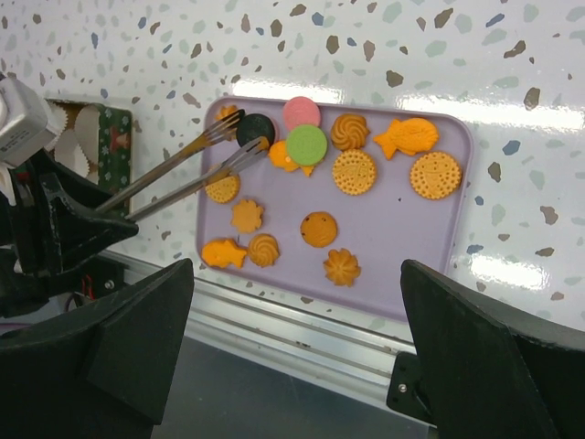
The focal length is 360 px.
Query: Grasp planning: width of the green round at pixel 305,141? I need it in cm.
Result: Probably around 4.4 cm.
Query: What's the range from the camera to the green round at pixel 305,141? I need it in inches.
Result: It's roughly 15.2 in from the lens.
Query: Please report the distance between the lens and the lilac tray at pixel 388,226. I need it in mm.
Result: 387 mm, roughly.
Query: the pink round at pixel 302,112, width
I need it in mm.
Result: About 28 mm across.
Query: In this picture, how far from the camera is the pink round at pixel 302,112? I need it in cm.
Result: It's 38.8 cm away.
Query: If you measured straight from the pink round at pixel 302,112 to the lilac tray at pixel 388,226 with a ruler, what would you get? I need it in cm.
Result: approx 15.5 cm
